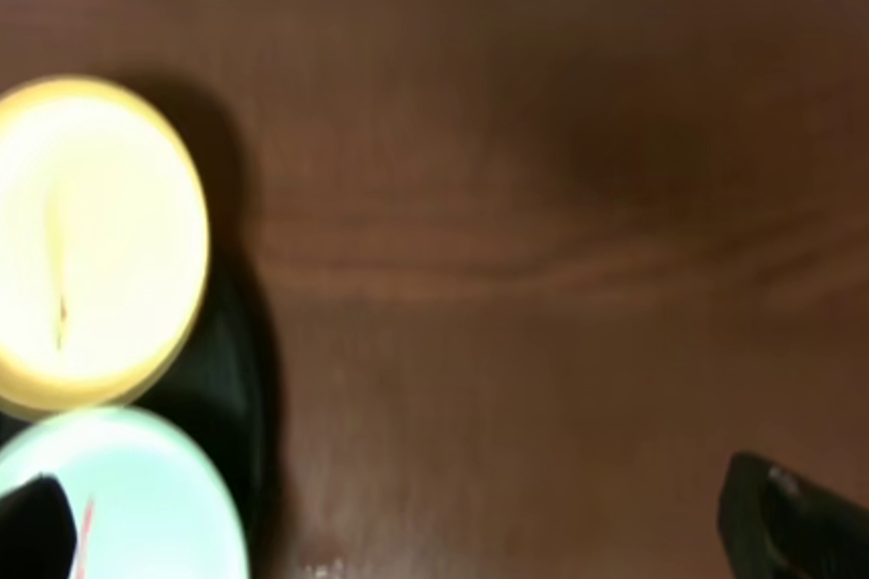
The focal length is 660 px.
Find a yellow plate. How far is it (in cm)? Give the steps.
Location: (65, 219)
Opposite edges: (34, 83), (93, 404)
Apparent size = sqrt((93 - 34)^2 + (404 - 83)^2) = 326 px
Physical size ≈ 18.6 cm
Distance = focal length * physical size / apparent size = 660 * 18.6 / 326 = 37.7 cm
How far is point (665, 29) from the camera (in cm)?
38.7
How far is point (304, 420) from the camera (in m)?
0.37
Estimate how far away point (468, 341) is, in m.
0.36
